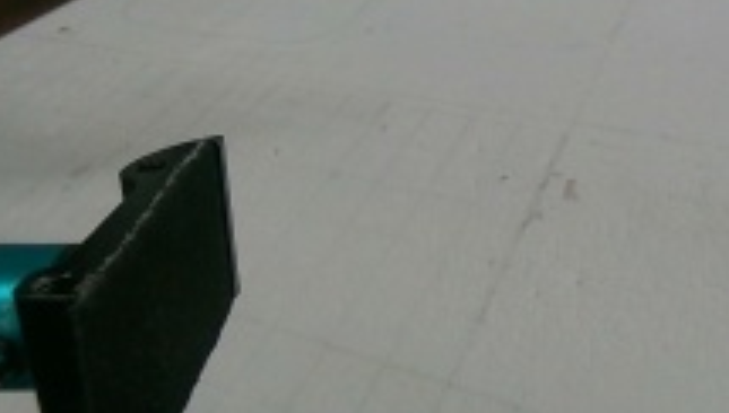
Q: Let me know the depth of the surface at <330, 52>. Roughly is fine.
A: Estimated at 36 cm.
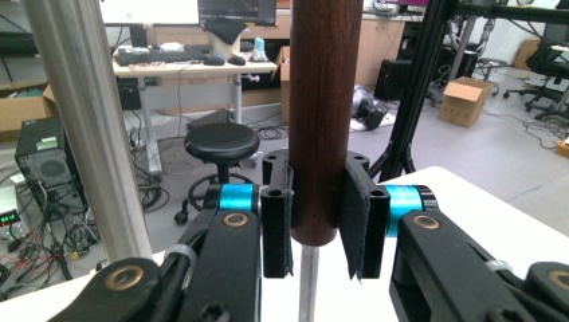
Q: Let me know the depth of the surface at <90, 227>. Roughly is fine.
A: Estimated at 135 cm.
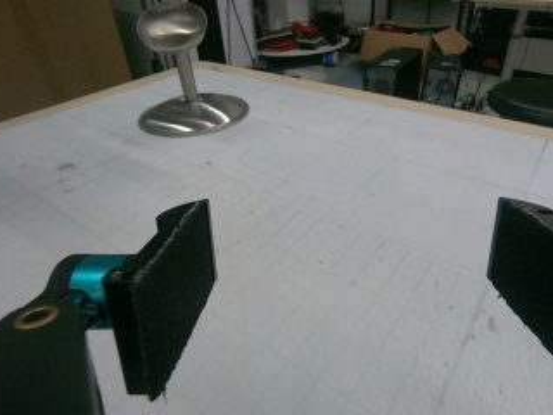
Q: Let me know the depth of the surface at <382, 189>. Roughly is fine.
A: Estimated at 34 cm.
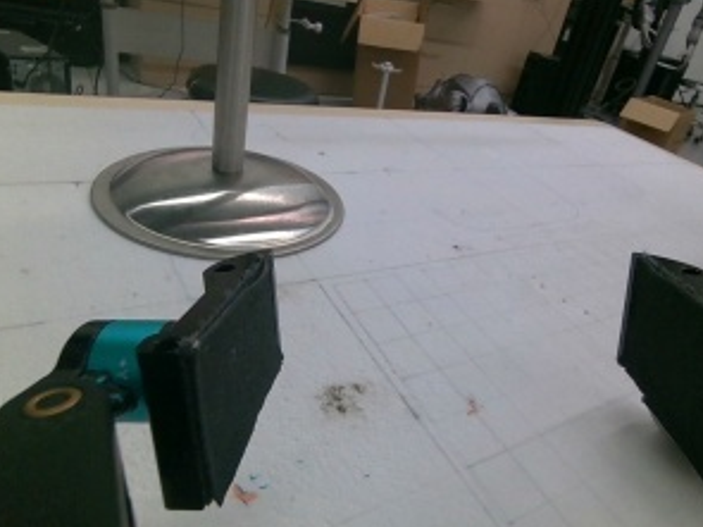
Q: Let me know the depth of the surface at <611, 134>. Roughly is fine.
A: Estimated at 69 cm.
